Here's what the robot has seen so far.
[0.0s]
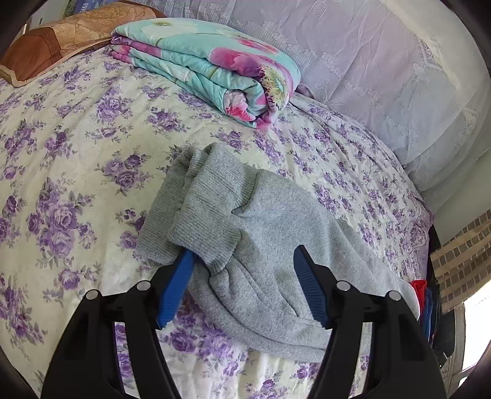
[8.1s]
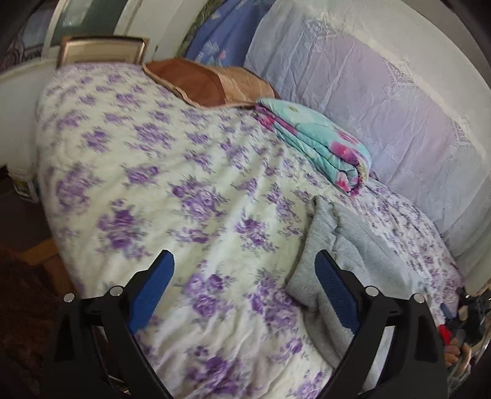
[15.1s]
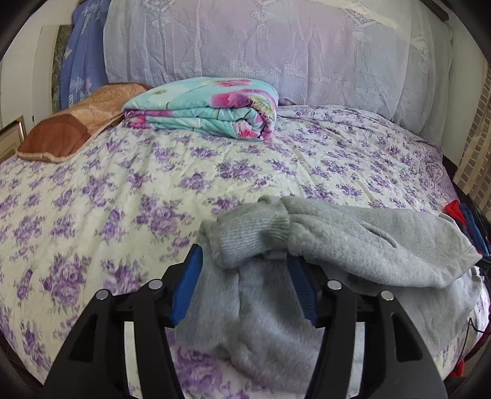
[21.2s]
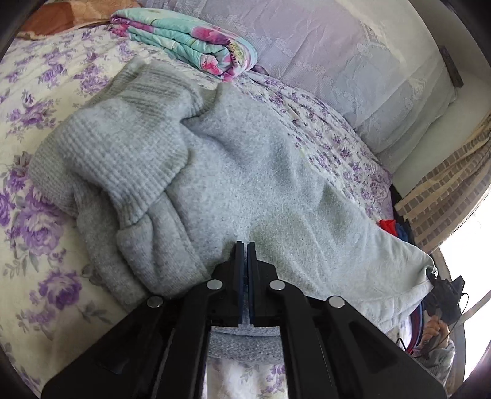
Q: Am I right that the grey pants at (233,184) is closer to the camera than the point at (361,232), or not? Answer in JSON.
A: {"value": true}
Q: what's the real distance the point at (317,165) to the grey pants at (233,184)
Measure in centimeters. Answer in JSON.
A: {"value_cm": 38.5}
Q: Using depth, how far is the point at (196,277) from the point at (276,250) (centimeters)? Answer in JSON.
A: {"value_cm": 8.1}
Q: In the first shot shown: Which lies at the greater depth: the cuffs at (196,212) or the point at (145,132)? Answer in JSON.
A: {"value": "point at (145,132)"}
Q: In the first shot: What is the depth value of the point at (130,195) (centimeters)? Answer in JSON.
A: {"value_cm": 15.4}
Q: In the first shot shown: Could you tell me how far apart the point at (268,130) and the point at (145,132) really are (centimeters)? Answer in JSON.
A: {"value_cm": 23.5}
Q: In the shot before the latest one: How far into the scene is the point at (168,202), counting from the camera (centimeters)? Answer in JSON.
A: {"value_cm": 24.1}
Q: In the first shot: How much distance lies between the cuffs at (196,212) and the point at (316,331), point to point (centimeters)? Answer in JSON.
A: {"value_cm": 16.4}
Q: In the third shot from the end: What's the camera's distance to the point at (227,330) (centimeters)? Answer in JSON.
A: {"value_cm": 12.7}
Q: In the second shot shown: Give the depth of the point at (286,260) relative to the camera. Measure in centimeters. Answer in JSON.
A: {"value_cm": 21.8}
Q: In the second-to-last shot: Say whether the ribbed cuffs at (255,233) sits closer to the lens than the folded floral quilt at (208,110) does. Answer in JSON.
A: {"value": true}
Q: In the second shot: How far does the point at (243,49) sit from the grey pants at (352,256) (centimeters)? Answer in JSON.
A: {"value_cm": 121.5}
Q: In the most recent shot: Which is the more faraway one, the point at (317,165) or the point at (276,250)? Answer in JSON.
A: {"value": "point at (317,165)"}
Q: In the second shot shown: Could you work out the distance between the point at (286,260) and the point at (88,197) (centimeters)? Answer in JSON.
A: {"value_cm": 23.3}
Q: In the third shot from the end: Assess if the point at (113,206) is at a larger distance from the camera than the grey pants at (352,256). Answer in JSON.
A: {"value": false}
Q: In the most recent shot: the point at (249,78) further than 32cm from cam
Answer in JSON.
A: {"value": true}
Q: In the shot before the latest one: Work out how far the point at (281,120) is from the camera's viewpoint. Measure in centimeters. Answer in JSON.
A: {"value_cm": 63.1}
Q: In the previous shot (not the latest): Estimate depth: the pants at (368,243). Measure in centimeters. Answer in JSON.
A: {"value_cm": 9.9}
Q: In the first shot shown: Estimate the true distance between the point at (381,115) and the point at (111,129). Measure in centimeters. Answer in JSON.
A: {"value_cm": 79.2}
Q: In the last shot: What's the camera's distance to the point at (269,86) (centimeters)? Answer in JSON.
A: {"value_cm": 64.7}
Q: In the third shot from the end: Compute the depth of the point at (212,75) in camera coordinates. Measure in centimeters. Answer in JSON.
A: {"value_cm": 47.4}
